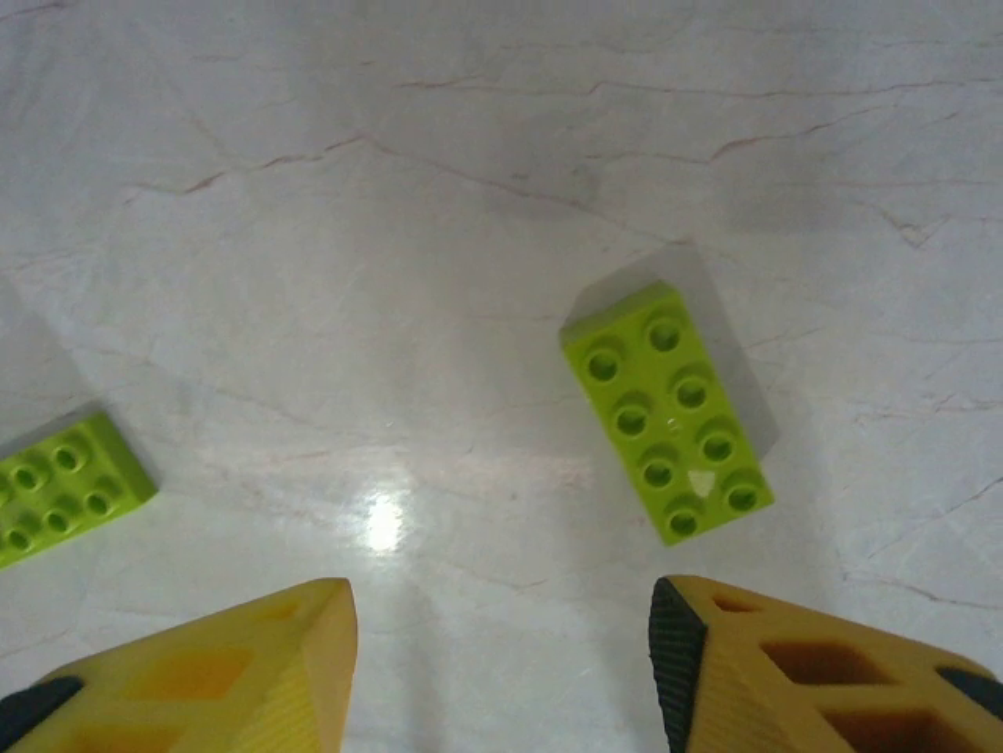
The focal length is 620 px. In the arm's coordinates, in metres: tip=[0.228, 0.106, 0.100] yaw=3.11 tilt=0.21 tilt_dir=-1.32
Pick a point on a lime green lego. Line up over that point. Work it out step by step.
Lime green lego: pixel (638, 360)
Going straight down, the gripper lands at: (519, 419)
Gap right in the picture ≈ 0.030 m
Gap up in the picture ≈ 0.022 m
Picture right, in the arm's axes = (cos(yaw), sin(yaw)) = (cos(3.11), sin(3.11)) = (-1.000, 0.032)
Picture up, in the arm's axes = (-sin(yaw), cos(yaw)) = (-0.032, -1.000)
Move = gap right × picture right + gap up × picture up = 0.030 × (-1.000, 0.032) + 0.022 × (-0.032, -1.000) = (-0.031, -0.021) m
New position = tip + move = (0.228, 0.106) + (-0.031, -0.021) = (0.197, 0.085) m
Length of the move = √((-0.031)² + (-0.021)²) = 0.037 m
Lined up already (within 0.02 m)? 0.037 ≥ 0.02, so no
